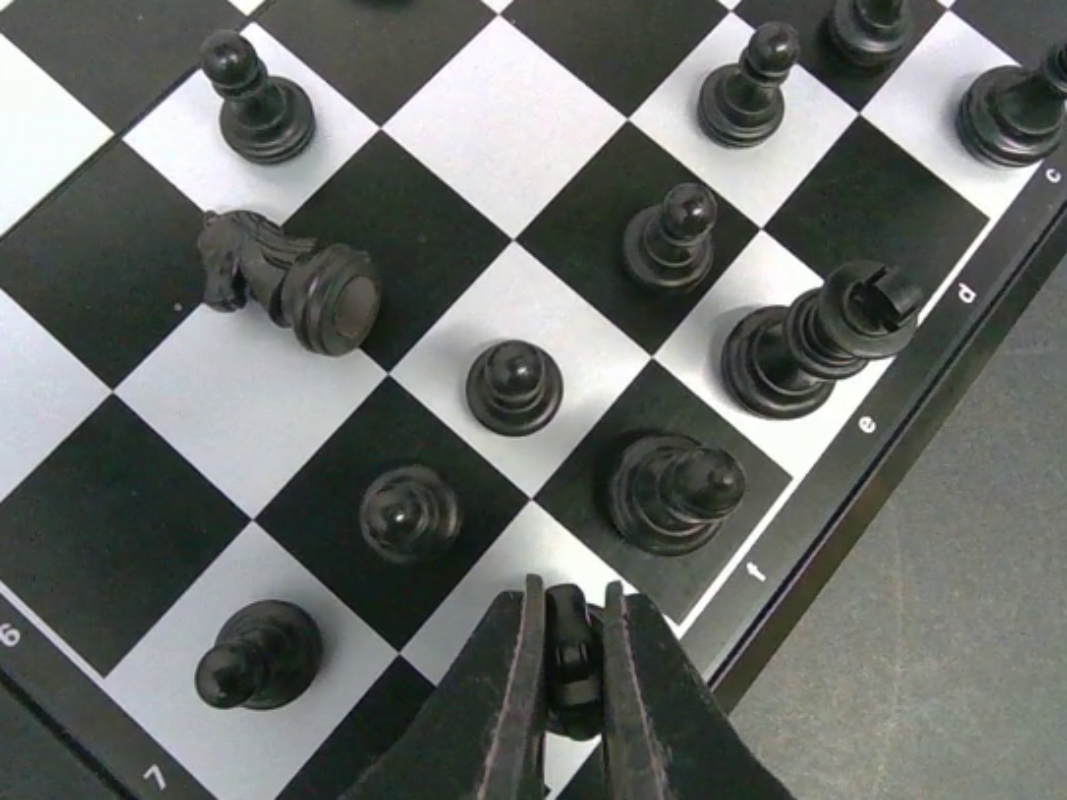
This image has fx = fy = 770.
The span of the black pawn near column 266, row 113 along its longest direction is 2.2 cm.
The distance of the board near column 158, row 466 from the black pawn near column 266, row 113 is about 6.0 cm.
